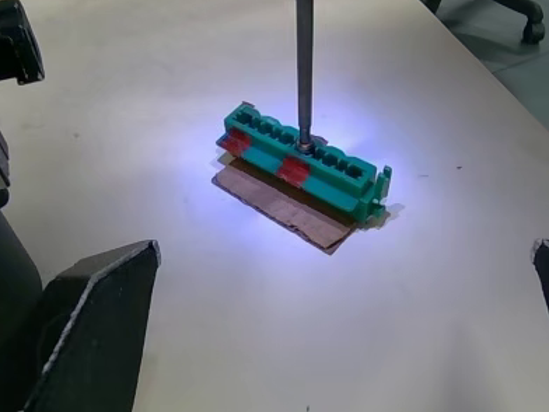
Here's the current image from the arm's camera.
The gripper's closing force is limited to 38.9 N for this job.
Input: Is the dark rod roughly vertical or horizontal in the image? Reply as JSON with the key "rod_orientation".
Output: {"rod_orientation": "vertical"}
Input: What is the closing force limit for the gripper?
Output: 38.9 N
Input: Is it the case that the spot at (311, 307) is closer to the camera than the spot at (447, 74)? Answer yes or no.
Output: Yes
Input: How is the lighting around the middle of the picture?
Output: Bright, with a bluish-purple glow
Input: Please report the distance between the lens and the spot at (240, 306).
Output: 130 mm
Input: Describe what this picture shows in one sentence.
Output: A green plastic part with red patches and a flat brown piece beside it sits on a pale table, with a thin dark rod reaching down to it and black gripper parts at the edges of the view.
Input: Which is closer to the camera if you compare the small green block near (303, 164) and the spot at (433, 372)?
Output: The spot at (433, 372)
